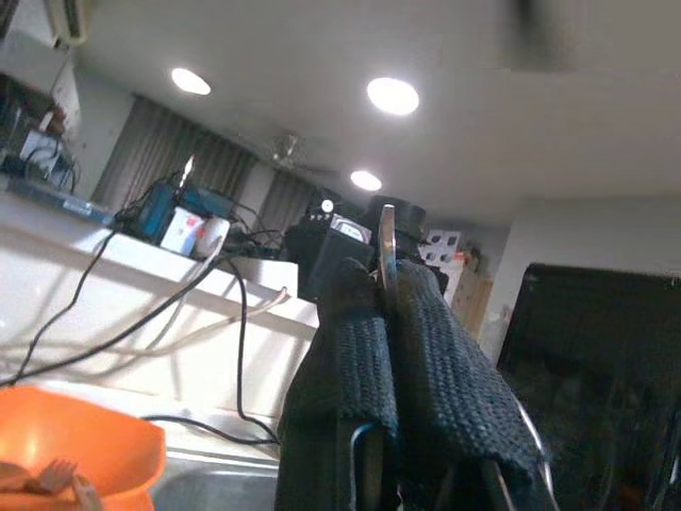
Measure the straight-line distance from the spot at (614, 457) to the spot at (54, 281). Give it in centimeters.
78.4 cm
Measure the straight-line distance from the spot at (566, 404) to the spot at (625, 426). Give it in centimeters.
8.5 cm
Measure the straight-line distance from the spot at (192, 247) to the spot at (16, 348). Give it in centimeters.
24.7 cm
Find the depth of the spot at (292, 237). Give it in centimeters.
92.3 cm
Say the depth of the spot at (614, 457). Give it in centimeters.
60.3 cm
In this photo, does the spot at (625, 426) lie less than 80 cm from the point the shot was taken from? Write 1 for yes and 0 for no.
1
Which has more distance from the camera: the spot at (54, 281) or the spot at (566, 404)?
The spot at (566, 404)
